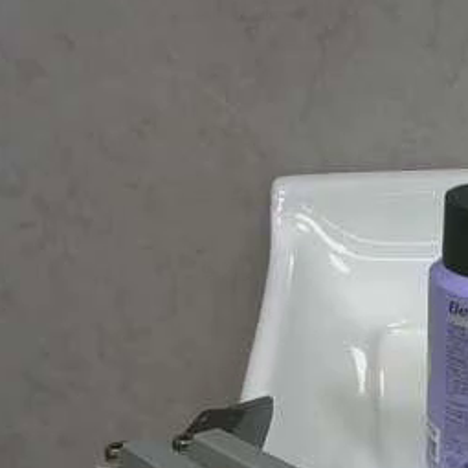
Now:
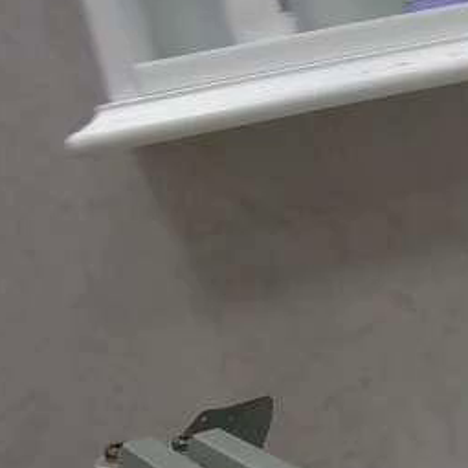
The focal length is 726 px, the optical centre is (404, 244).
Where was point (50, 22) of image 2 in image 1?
out of view
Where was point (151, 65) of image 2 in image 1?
out of view
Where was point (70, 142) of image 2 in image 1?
out of view
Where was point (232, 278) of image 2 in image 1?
out of view
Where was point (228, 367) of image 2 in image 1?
out of view
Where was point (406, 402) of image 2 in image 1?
out of view
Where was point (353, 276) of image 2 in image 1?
out of view
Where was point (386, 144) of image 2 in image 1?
out of view
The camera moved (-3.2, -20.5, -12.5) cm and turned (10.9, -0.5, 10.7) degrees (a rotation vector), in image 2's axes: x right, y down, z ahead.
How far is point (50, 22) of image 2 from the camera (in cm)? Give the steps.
In image 1: out of view, so can't triangulate
Depth by eye ~ 48.0 cm
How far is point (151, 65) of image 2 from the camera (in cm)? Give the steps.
In image 1: out of view, so can't triangulate
Depth by eye ~ 39.8 cm
